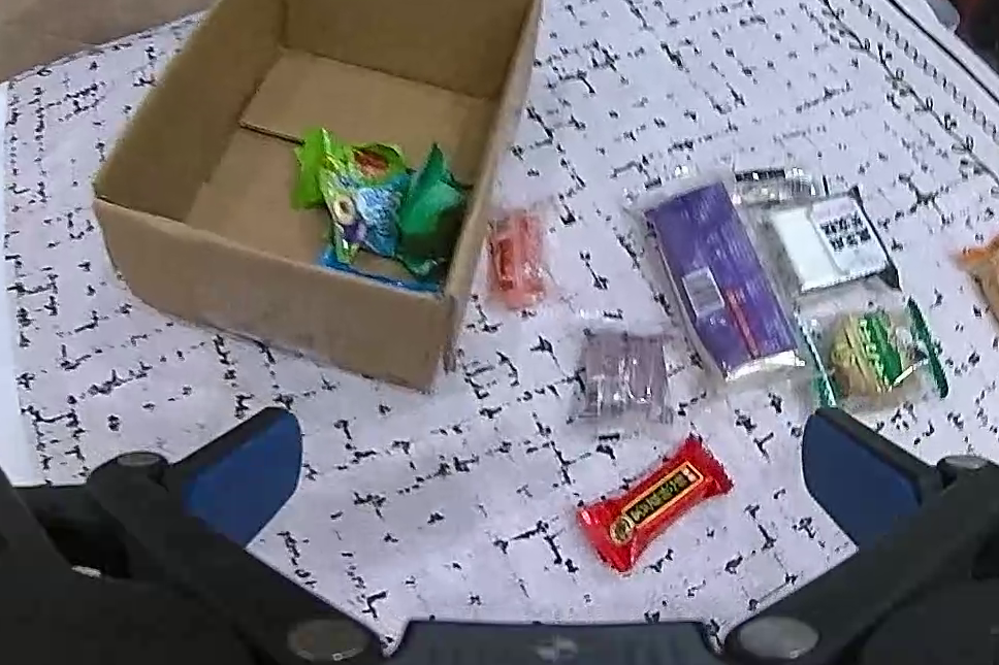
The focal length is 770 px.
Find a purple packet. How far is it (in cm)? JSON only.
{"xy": [736, 318], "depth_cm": 35.2}
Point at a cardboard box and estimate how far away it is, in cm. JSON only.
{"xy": [363, 38], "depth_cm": 42.9}
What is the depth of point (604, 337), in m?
0.360
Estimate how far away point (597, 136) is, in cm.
45.1
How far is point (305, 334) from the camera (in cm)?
31.0
